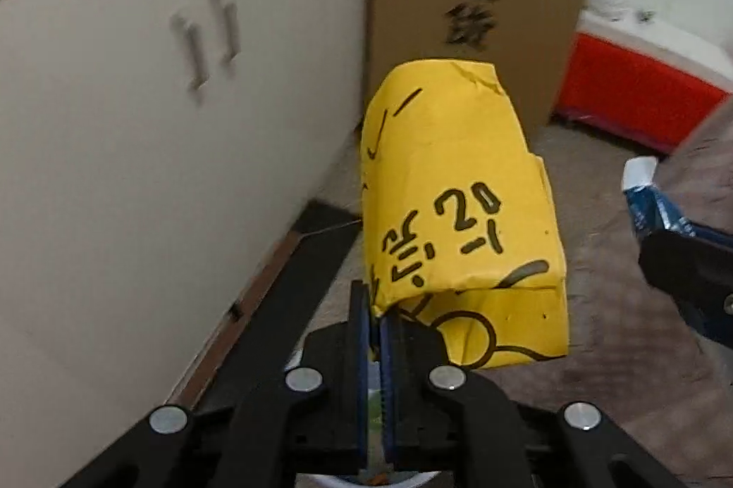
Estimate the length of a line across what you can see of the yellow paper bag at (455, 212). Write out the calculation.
Real size: about 5.1 cm
Edges: (363, 217), (553, 208)
Apparent size = sqrt((553 - 363)^2 + (217 - 208)^2) = 190 px
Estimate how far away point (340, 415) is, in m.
0.071
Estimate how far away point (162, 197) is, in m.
0.509
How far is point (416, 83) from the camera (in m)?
0.132
